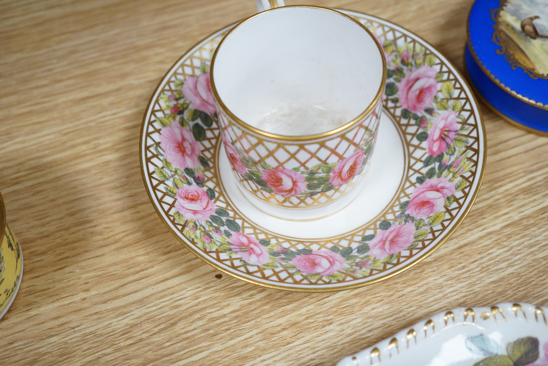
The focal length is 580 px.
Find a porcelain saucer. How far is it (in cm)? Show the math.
Location: (345, 237)
Edge pixels: (148, 193), (485, 157)
Size in the image = √((485 - 148)² + (193 - 157)²) = 339 px
Physical size ≈ 14.4 cm
Distance from the camera = focal length × physical size / size in the image = 580 × 14.4 / 339 = 24.6 cm
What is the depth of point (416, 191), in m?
0.244
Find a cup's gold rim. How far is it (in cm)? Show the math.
Location: (299, 136)
Edge pixels: (211, 89), (385, 80)
Size in the image = √((385 - 211)² + (89 - 80)²) = 174 px
Physical size ≈ 6.2 cm
Distance from the camera = focal length × physical size / size in the image = 580 × 6.2 / 174 = 20.7 cm
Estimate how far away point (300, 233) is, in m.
0.239
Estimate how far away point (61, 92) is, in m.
0.308
